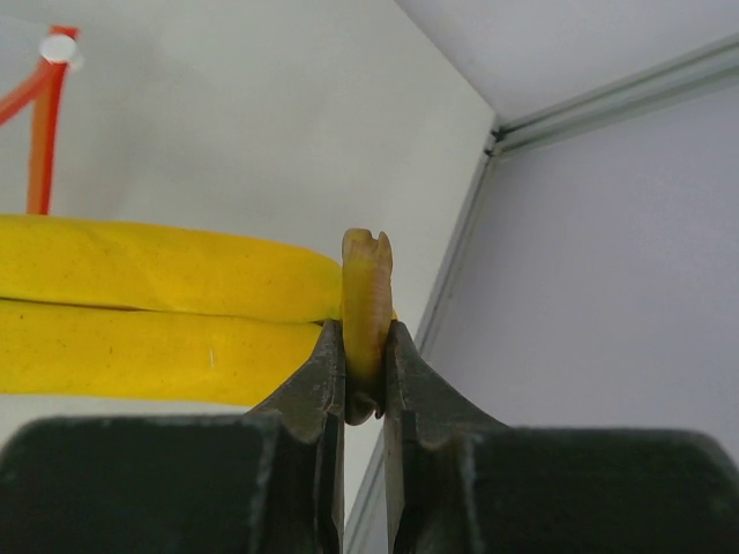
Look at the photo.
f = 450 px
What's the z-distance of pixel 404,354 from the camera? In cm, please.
11.0
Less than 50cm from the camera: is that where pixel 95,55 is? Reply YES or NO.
YES
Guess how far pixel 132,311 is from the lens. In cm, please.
17.9
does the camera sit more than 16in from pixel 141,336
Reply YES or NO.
NO
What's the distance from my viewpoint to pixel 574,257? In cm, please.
42.0
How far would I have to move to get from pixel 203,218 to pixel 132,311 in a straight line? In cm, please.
16.2
